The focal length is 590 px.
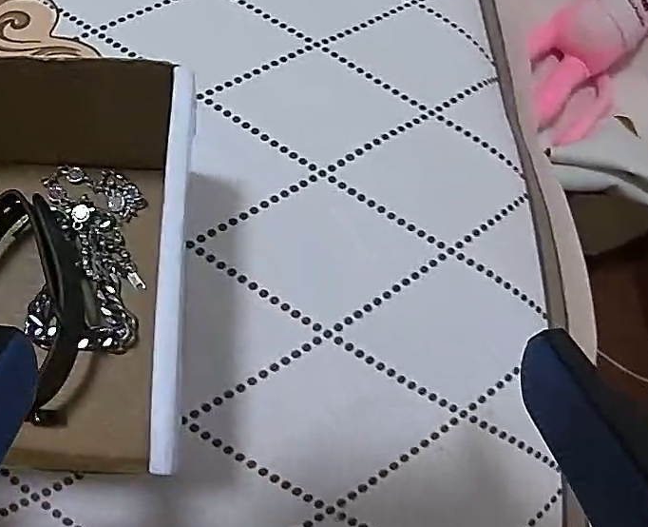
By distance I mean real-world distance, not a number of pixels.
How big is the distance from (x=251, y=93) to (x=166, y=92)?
0.075 metres

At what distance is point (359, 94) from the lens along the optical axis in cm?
25.7

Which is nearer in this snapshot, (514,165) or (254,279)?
(254,279)

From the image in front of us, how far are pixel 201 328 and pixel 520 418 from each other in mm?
131

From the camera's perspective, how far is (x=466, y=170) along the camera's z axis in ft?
0.834

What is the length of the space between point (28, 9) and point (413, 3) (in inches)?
7.69

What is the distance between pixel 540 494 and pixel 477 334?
7.3cm

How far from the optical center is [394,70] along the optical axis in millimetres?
265

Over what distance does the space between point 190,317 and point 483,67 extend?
0.186m

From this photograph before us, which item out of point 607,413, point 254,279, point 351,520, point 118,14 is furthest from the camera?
point 118,14

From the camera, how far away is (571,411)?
94 millimetres

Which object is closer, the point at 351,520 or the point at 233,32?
the point at 351,520

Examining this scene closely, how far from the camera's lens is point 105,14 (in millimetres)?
244

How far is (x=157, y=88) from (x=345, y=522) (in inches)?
6.45

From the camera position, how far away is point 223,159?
0.234 metres

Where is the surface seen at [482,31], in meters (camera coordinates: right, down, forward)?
(0.087, -0.120, 0.289)

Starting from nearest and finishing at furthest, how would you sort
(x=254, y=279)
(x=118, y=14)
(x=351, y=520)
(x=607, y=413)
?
1. (x=607, y=413)
2. (x=351, y=520)
3. (x=254, y=279)
4. (x=118, y=14)

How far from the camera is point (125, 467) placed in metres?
0.187

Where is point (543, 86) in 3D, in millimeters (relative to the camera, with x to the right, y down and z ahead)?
(247, -188, 602)

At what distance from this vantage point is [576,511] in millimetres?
224

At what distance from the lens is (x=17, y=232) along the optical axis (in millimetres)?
206

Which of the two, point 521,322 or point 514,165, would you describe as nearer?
point 521,322

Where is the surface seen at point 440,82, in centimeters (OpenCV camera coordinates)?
(5.7, -8.5, 26.7)
